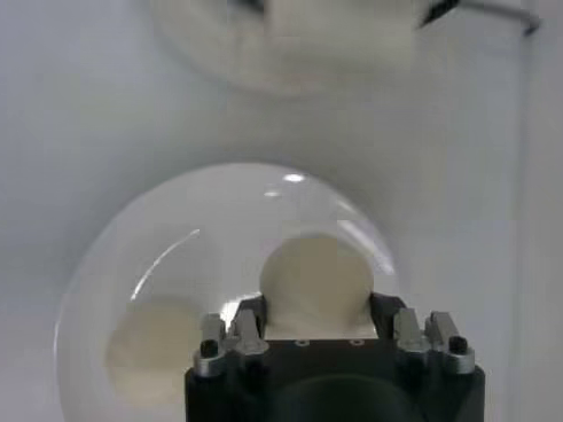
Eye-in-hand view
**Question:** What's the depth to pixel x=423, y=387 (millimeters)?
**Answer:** Pixel x=423, y=387 sits about 135 millimeters away.

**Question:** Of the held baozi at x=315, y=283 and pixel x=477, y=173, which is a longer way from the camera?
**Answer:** The farther one is pixel x=477, y=173.

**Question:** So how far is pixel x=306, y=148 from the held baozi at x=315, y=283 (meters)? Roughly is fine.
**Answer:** About 0.19 meters, straight-line.

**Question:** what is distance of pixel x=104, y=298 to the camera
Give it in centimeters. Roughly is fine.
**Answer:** Pixel x=104, y=298 sits about 32 centimeters away.

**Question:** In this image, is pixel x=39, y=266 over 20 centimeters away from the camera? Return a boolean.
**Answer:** True

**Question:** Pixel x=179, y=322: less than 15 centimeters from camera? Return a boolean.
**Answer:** False

